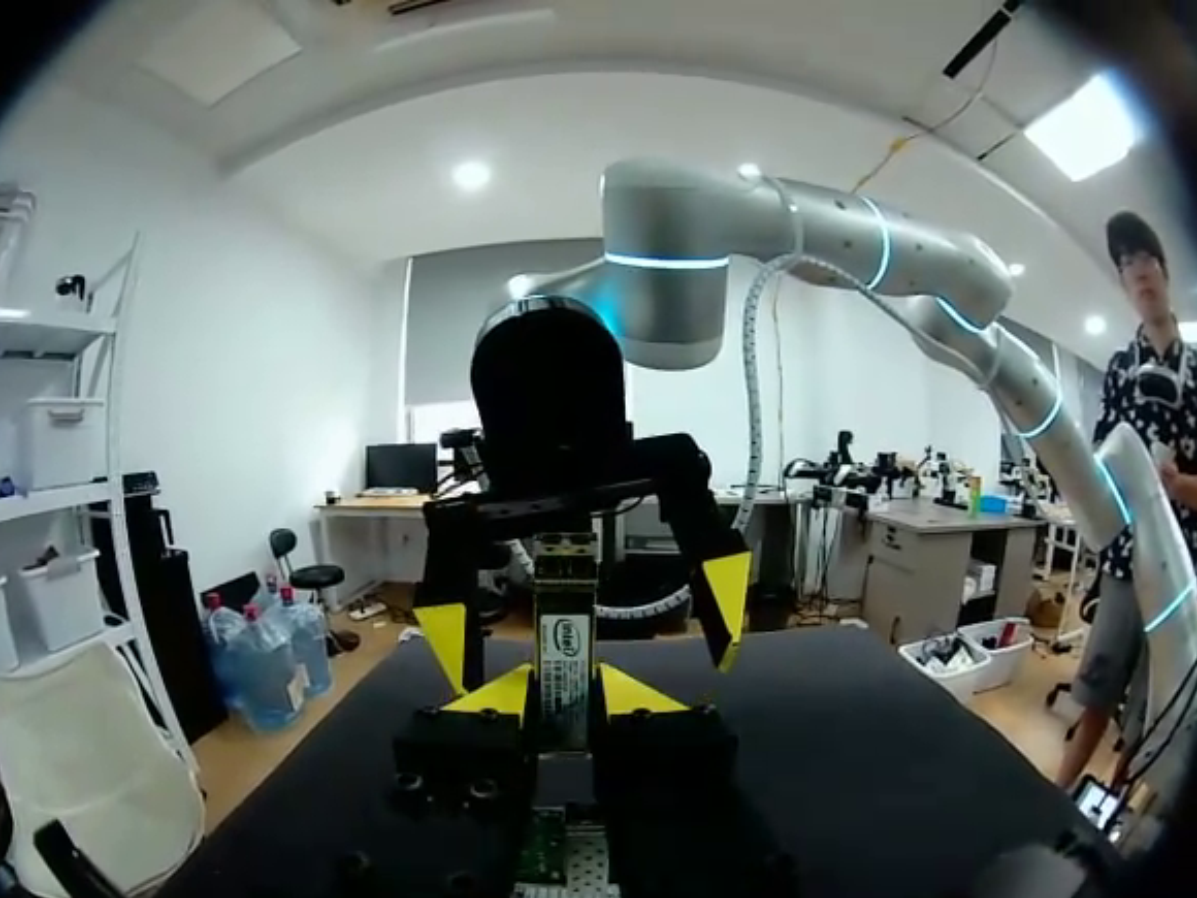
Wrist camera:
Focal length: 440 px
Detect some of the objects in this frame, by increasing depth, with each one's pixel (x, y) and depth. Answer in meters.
clear plastic water bottle: [271, 686], 1.281 m
clear plastic water bottle: [223, 624], 1.312 m
clear plastic water bottle: [306, 624], 1.536 m
clear plastic water bottle: [267, 597], 1.654 m
black stool: [314, 581], 1.925 m
white desk: [331, 548], 2.598 m
black monitor: [386, 465], 3.042 m

